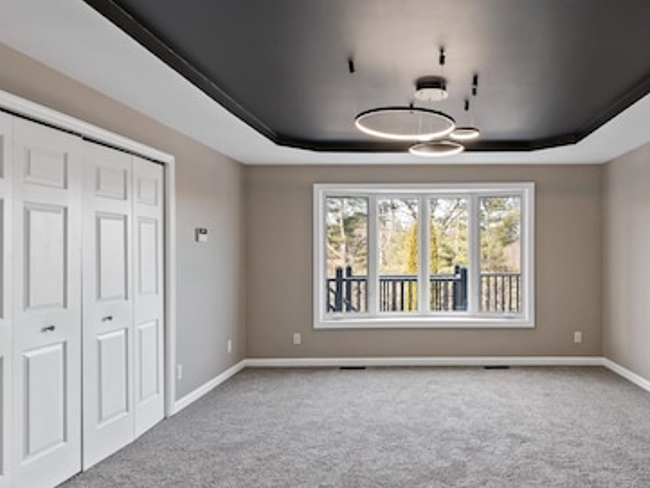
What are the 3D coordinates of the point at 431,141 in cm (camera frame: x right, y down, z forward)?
(93, -88, 466)

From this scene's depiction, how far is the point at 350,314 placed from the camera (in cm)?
658

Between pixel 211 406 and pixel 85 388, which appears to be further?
pixel 211 406

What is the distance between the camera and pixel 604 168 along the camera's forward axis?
5838mm

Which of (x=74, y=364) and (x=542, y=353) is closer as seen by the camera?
(x=74, y=364)

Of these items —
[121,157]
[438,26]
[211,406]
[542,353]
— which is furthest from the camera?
[542,353]

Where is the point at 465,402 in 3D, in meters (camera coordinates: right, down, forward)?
(1.24, 1.40, 4.61)

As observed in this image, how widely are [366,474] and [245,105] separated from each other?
115 inches

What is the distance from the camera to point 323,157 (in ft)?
19.7

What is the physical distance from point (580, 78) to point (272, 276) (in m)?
4.04

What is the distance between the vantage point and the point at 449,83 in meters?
3.72

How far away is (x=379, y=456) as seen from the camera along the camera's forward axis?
3.48 m

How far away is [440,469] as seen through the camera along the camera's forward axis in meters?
3.20

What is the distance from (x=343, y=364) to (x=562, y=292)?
8.77ft

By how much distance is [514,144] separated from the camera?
5388mm

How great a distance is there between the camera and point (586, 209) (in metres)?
5.90

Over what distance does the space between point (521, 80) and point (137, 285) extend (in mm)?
3099

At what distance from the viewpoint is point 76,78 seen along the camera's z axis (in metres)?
3.60

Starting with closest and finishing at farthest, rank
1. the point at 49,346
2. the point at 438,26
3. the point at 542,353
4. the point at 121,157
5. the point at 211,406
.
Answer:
the point at 438,26, the point at 49,346, the point at 121,157, the point at 211,406, the point at 542,353

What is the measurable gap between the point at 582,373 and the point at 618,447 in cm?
224

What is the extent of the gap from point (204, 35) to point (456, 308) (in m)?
4.42

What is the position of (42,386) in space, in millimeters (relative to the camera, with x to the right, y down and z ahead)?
(-1519, 792, 3289)

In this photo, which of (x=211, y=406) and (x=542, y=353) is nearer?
(x=211, y=406)
